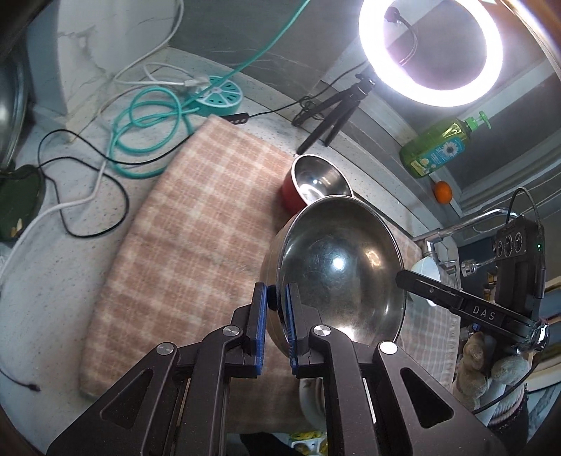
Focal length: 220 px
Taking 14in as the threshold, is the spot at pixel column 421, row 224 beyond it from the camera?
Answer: yes
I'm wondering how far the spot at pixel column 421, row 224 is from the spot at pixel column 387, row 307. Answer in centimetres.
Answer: approximately 59.3cm
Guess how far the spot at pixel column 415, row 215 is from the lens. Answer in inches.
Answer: approximately 23.4in
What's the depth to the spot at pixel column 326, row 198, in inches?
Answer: approximately 6.2in
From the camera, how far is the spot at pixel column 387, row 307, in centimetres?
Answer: approximately 17.2cm
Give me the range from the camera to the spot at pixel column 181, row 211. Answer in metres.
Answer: approximately 0.243m
